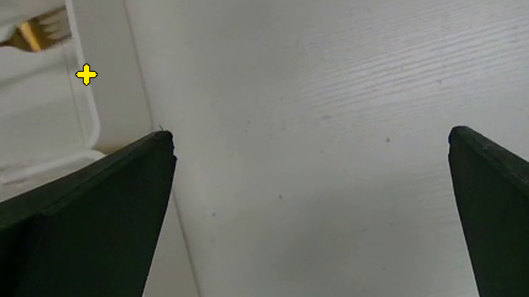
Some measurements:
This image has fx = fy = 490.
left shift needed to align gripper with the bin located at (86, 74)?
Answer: Yes
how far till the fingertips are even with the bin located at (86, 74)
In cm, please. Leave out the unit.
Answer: 9.9
